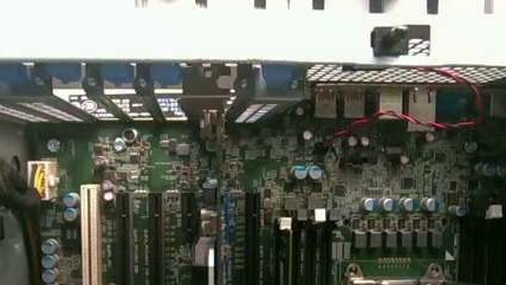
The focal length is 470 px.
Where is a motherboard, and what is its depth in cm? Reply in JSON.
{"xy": [287, 239], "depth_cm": 27.7}
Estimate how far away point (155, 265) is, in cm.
30.1
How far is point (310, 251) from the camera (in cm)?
30.1
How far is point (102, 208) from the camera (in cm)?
29.6
